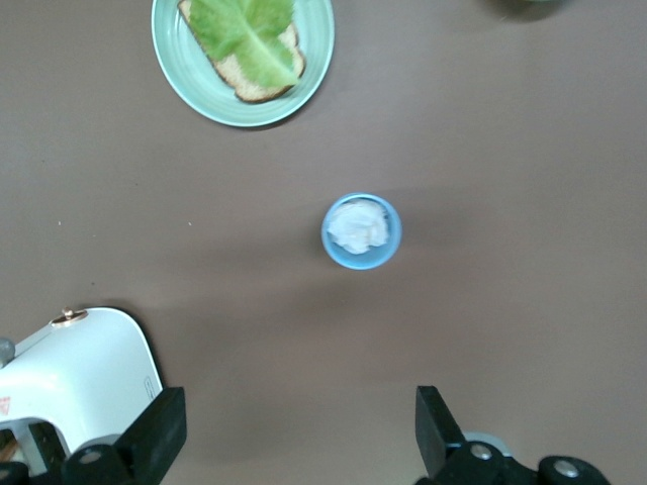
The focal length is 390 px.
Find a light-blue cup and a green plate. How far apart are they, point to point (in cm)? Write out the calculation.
Light-blue cup: pixel (376, 257), depth ≈ 42.6 cm
Green plate: pixel (187, 68), depth ≈ 45.0 cm
Gap across the image ≈ 30.6 cm
Depth gap = 45.0 − 42.6 = 2.4 cm
Straight-line distance = √(gap across the image² + depth gap²) = √(30.6² + 2.4²) = 30.7 cm
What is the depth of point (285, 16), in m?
0.429
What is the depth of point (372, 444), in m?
0.585
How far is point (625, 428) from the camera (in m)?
0.580
